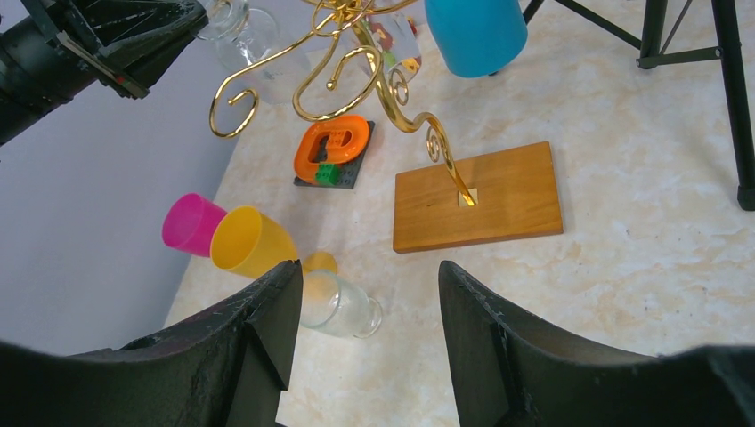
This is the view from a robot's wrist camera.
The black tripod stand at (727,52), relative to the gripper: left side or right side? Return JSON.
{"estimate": "right"}
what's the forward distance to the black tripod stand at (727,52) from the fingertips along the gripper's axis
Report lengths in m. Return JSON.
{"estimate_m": 0.222}
